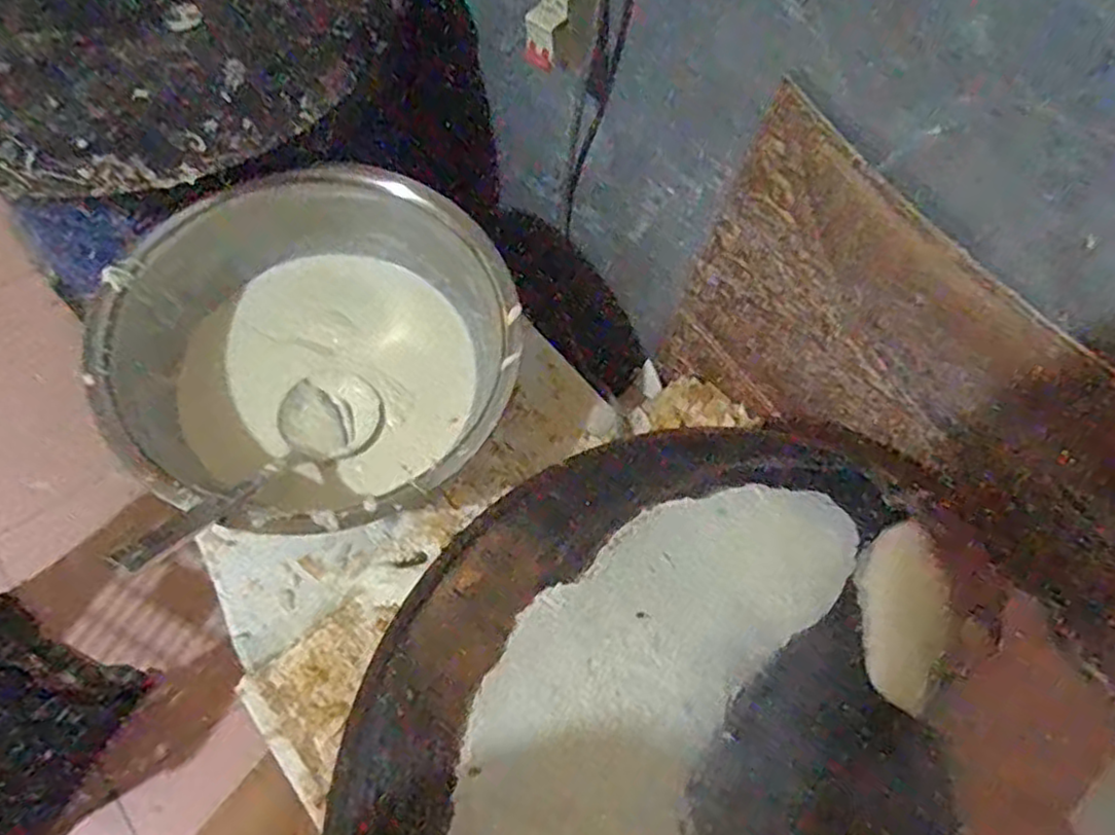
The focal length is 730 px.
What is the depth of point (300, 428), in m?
0.683
